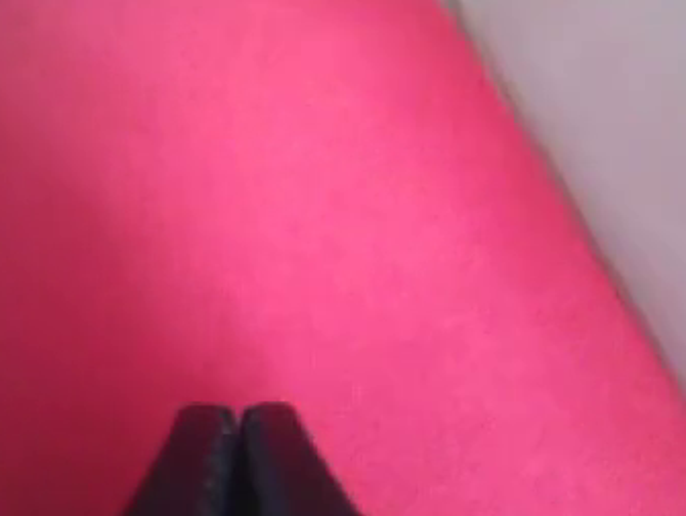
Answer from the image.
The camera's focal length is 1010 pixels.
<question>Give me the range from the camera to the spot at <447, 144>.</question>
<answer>Depth: 6.4 inches.</answer>
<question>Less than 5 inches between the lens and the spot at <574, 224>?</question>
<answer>No.</answer>
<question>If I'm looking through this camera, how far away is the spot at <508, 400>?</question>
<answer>Around 6.3 inches.</answer>
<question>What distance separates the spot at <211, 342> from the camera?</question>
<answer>Roughly 5.5 inches from the viewpoint.</answer>
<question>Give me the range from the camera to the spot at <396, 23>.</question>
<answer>Its depth is about 6.4 inches.</answer>
